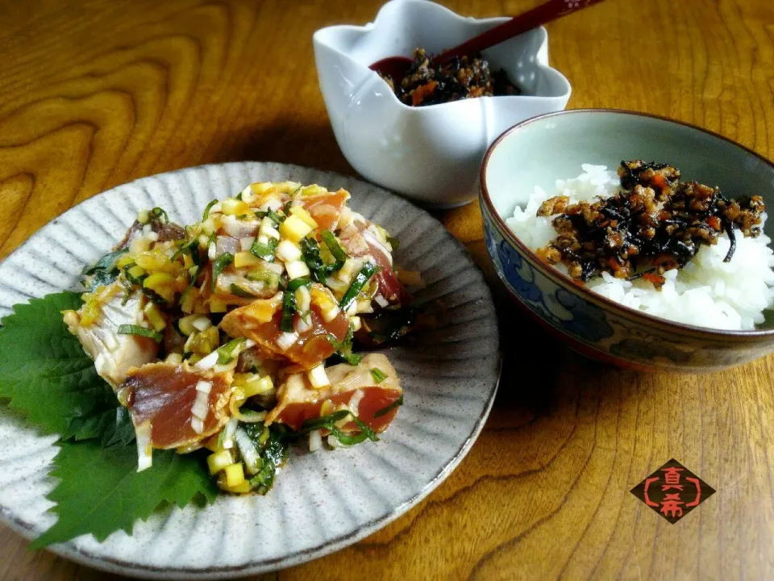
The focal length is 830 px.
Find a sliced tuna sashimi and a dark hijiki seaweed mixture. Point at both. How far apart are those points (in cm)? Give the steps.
Sliced tuna sashimi: pixel (340, 394), depth ~ 29.7 cm
Dark hijiki seaweed mixture: pixel (646, 224), depth ~ 33.2 cm
Offset in the image plane ~ 13.6 cm
Depth offset = 33.2 - 29.7 = 3.5 cm
Distance = sqrt(offset in the image plane**2 + depth offset**2) = sqrt(13.6**2 + 3.5**2) = 14.0 cm
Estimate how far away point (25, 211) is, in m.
0.39
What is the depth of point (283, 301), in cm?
30.0
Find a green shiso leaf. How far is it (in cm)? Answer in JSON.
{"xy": [117, 488], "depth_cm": 27.6}
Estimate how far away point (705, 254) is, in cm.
33.0
